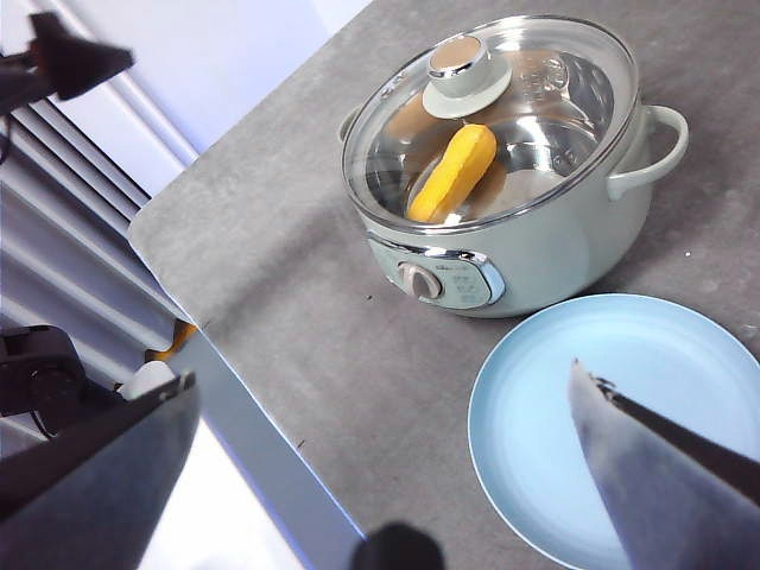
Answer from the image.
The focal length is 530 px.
Input: Estimate the straight-line distance from the gripper tips to the stubby yellow cob near <451, 175>. No need to be exact.
Output: 37 centimetres.
